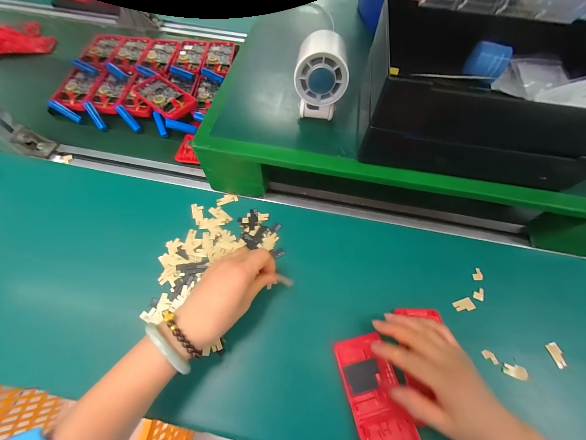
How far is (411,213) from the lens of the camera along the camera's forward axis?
1.343 ft

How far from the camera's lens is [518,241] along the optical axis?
1.258ft

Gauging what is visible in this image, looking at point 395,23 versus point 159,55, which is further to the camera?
point 159,55

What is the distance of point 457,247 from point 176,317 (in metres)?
0.398

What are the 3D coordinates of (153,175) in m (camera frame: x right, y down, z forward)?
(-0.236, -0.075, 0.416)

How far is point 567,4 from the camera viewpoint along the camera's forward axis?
0.898ft

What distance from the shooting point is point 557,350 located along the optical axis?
12.39 inches

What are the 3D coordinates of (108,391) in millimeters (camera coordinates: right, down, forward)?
(-158, 147, 211)

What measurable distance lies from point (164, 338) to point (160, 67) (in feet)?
1.803

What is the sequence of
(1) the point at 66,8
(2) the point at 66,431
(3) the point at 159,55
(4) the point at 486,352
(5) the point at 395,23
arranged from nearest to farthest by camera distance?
(2) the point at 66,431 → (4) the point at 486,352 → (5) the point at 395,23 → (3) the point at 159,55 → (1) the point at 66,8

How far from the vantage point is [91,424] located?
0.197m

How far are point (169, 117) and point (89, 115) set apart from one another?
0.510 feet

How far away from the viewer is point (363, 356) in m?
0.303

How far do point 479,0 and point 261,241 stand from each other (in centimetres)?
39.6

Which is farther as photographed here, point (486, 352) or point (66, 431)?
point (486, 352)

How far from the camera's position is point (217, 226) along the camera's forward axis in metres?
0.385

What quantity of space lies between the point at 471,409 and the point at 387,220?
24.4 centimetres

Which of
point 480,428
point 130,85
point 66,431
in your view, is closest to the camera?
point 66,431

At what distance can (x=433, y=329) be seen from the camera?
0.275 meters

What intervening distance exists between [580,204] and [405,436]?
336 mm

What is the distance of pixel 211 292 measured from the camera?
0.253m

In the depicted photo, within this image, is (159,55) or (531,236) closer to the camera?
(531,236)

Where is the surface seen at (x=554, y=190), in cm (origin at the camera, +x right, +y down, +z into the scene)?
(31.6, -3.6, 29.8)
